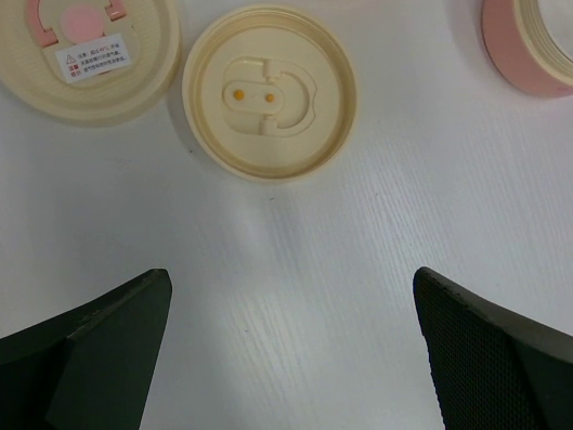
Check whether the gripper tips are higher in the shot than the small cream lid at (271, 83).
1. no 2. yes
1.
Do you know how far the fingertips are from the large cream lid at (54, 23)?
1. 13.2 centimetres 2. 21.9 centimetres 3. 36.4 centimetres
2.
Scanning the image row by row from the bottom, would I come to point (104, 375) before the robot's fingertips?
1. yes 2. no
1.
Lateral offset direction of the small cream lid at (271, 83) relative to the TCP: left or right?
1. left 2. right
1.
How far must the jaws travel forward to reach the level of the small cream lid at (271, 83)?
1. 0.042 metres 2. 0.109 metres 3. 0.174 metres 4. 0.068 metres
3.
